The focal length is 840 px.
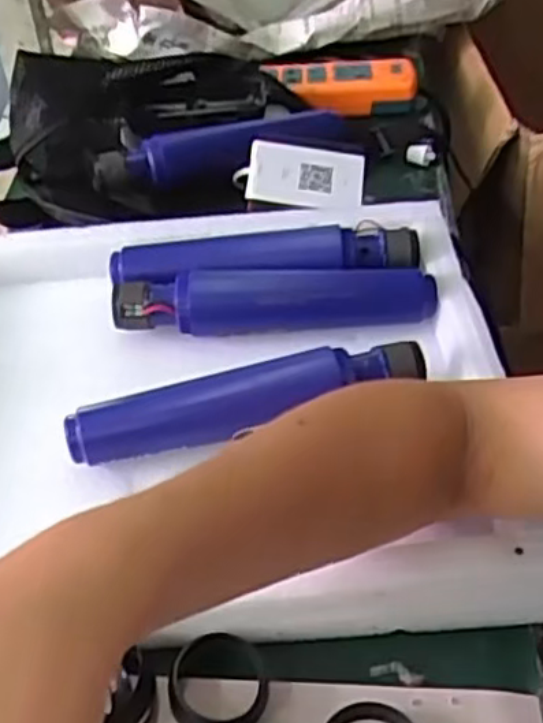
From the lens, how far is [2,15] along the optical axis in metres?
0.781

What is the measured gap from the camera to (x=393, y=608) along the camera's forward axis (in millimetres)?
371

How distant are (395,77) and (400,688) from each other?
53.4 centimetres

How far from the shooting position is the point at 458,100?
81.6cm

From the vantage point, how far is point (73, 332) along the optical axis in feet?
1.745

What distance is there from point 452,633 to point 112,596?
23.7cm

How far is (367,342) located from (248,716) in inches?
9.57

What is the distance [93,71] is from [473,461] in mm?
469

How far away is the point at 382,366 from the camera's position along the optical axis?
45.2cm

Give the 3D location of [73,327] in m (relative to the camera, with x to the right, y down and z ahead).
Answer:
(-0.127, -0.022, 0.537)

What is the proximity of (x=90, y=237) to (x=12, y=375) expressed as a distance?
0.117 meters

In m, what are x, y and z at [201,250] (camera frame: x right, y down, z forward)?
(-0.044, -0.069, 0.533)

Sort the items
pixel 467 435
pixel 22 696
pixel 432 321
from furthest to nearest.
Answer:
pixel 432 321 → pixel 467 435 → pixel 22 696

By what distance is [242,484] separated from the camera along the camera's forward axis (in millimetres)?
258

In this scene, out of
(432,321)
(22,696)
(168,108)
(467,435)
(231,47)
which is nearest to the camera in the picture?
(22,696)

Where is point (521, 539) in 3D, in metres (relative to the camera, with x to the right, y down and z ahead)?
(0.111, 0.079, 0.378)

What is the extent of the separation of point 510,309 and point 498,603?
1.524 ft

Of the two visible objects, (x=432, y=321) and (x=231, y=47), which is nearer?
(x=432, y=321)

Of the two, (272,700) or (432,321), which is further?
(432,321)

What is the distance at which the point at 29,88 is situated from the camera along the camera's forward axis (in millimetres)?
627

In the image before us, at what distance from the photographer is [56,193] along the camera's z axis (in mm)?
608

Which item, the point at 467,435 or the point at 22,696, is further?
the point at 467,435

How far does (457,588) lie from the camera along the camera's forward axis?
366 mm
